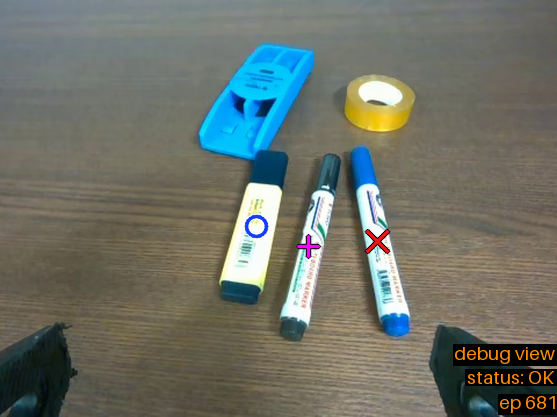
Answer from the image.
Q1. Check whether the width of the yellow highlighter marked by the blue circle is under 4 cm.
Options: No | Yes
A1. Yes

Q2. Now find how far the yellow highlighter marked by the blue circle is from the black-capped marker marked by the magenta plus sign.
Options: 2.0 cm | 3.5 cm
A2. 3.5 cm

